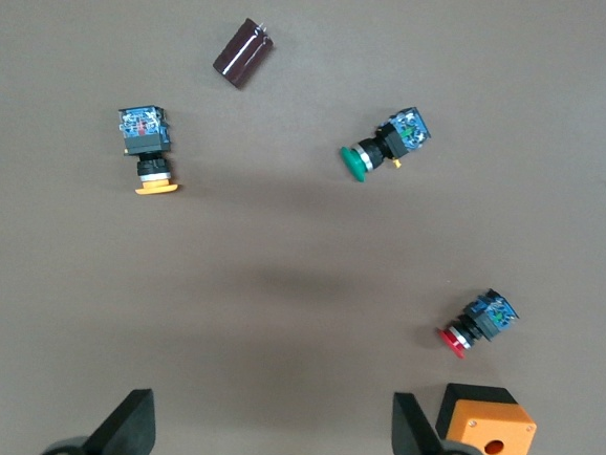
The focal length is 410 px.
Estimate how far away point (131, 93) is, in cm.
38.1
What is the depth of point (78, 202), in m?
0.41
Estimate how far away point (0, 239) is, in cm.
42.0
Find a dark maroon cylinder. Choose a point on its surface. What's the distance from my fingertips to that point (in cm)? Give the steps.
Where the fingertips would meet: pixel (276, 400), depth ≈ 16.4 cm
Dark maroon cylinder: pixel (251, 44), depth ≈ 34.9 cm
Forward = object depth - fingertip depth = 34.9 - 16.4 = 18.5 cm
Right of the fingertips ≈ -3.5 cm
Down from the fingertips ≈ -24.0 cm
Straight-line distance = √(forward² + right² + down²) = √(18.5² + (-3.5)² + (-24.0)²) = 30.5 cm
